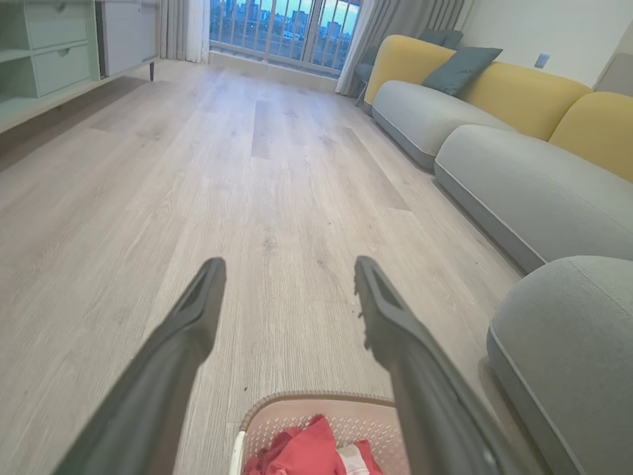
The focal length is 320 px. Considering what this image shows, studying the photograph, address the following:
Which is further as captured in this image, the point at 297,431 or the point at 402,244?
the point at 402,244

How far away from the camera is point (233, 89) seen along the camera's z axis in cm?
264.1

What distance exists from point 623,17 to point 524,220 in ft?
5.634

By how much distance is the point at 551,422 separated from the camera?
1.925 ft

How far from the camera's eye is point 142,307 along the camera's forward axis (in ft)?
2.326

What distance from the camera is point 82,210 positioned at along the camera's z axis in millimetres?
920

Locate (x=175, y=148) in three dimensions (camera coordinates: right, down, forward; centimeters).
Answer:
(-64.9, -40.7, 142.5)

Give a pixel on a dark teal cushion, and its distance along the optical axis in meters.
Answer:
(460, 68), 2.555 meters

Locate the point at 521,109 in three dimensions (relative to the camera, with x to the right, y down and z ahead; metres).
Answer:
(1.299, -0.815, 2.048)

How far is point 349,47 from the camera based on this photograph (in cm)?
353.4

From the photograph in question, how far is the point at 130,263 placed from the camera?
2.623 feet

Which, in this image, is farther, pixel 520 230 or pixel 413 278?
pixel 520 230

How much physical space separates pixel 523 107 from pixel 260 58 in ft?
9.069

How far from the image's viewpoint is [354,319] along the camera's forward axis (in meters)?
0.846

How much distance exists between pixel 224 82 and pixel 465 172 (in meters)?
2.250

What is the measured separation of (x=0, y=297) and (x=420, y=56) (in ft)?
10.191

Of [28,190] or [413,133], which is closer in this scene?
[28,190]

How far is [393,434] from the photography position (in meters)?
0.526
